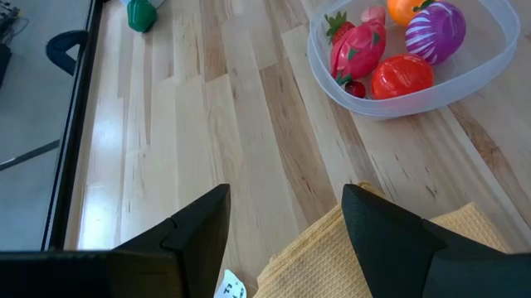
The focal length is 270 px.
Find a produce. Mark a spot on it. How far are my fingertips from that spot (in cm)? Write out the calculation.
Where the fingertips would meet: pixel (292, 198), depth ≈ 11.0 cm
Produce: pixel (436, 32), depth ≈ 24.5 cm
Forward = object depth - fingertip depth = 24.5 - 11.0 = 13.5 cm
Right of the fingertips ≈ 14.5 cm
Down from the fingertips ≈ -12.9 cm
Distance = √(forward² + right² + down²) = √(13.5² + 14.5² + (-12.9)²) = 23.6 cm
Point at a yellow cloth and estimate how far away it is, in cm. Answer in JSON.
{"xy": [309, 272], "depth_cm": 21.6}
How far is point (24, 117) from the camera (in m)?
2.194
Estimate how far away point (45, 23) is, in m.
2.897
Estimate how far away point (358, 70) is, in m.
0.282
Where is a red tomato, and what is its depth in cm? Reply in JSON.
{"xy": [402, 77], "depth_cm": 25.1}
